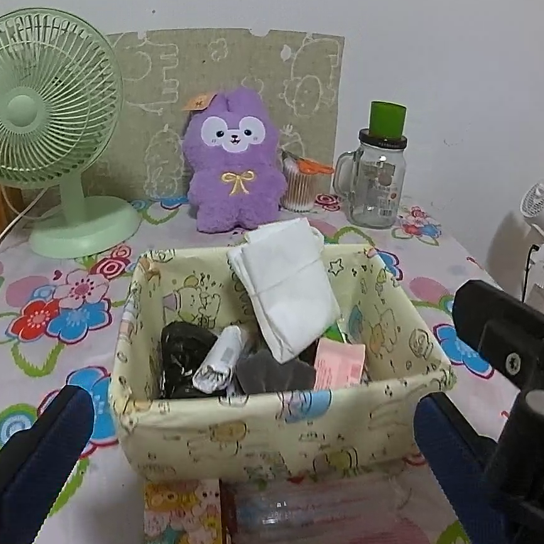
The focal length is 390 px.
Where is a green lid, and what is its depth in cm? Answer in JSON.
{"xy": [387, 120], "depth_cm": 48.3}
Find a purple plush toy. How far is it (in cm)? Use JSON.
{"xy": [235, 167], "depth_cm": 50.7}
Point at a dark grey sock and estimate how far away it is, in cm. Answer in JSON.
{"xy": [273, 374], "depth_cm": 26.1}
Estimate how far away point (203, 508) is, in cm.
20.1
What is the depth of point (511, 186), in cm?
71.4
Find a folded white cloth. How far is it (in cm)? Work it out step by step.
Position in the image: (289, 283)
Edge pixels: (265, 225), (315, 339)
Size in the image = √((315 - 265)² + (339 - 225)²) = 124 px
Physical size ≈ 8.8 cm
Distance = focal length · physical size / size in the image = 390 · 8.8 / 124 = 27.7 cm
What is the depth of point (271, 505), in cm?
20.9
